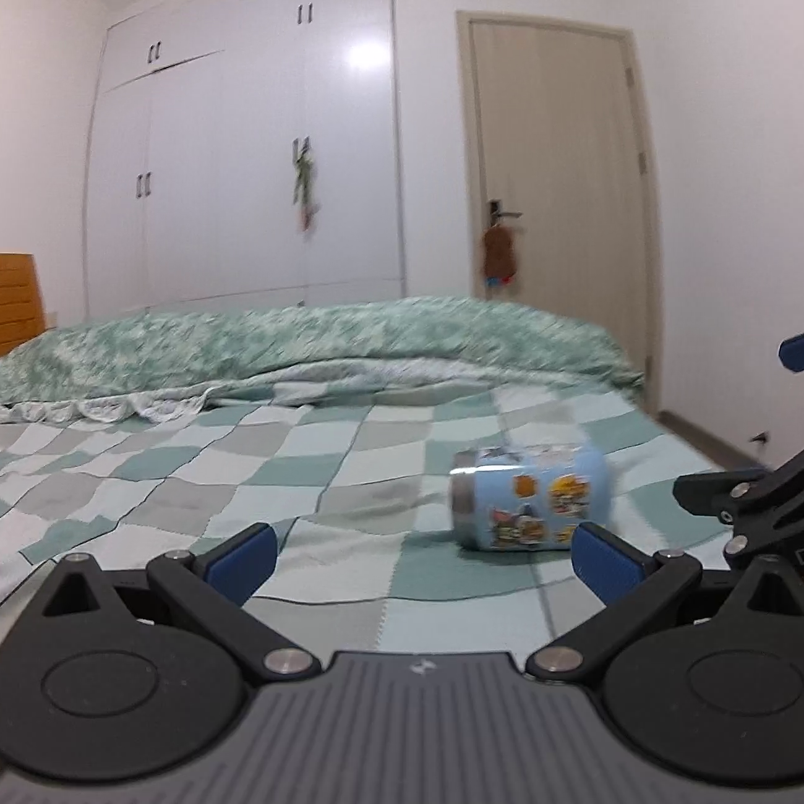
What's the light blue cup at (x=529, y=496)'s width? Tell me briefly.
Maybe 2.9 inches.

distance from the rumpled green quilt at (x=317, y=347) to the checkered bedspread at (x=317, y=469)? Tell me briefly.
Around 14.9 inches.

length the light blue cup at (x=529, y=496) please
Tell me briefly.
Roughly 4.5 inches.

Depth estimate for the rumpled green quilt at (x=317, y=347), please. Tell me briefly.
The depth is 32.8 inches.

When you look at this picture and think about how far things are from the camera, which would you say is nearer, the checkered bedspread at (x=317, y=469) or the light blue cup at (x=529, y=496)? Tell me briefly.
The light blue cup, I think.

